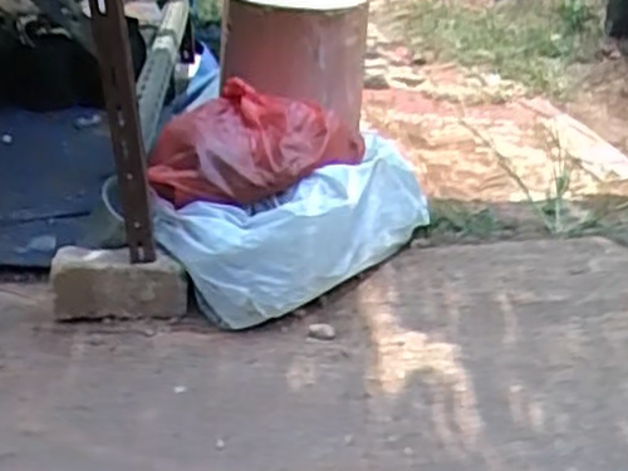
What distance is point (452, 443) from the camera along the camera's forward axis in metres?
1.012

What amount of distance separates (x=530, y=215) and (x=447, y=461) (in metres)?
0.765

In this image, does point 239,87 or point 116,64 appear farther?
point 239,87

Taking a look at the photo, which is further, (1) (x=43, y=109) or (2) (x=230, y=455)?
(1) (x=43, y=109)

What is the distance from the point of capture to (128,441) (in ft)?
3.285

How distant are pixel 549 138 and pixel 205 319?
4.034 ft

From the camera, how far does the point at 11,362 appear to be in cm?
115.2

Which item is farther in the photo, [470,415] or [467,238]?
[467,238]

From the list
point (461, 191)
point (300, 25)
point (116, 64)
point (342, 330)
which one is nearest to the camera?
point (116, 64)

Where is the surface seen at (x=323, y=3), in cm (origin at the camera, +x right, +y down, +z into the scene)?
(1.6, -44.1, 159.6)

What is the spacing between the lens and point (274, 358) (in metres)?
1.154

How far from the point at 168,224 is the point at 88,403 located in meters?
0.316

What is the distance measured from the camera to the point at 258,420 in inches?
40.68

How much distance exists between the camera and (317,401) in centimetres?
108.0

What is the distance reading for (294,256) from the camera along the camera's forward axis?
47.28 inches

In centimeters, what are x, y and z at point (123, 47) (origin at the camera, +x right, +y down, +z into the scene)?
(-25.1, -24.8, 108.7)

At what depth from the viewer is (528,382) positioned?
112.8cm

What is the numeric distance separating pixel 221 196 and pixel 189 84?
2.891ft

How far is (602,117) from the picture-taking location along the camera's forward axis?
2334 millimetres

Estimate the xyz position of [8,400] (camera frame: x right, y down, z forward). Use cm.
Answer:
(-41.0, 22.0, 107.7)

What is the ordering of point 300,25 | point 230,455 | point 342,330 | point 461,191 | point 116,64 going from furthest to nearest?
point 461,191, point 300,25, point 342,330, point 116,64, point 230,455

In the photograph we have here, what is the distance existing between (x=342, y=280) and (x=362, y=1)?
595 mm

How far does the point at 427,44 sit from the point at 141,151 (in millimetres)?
1915
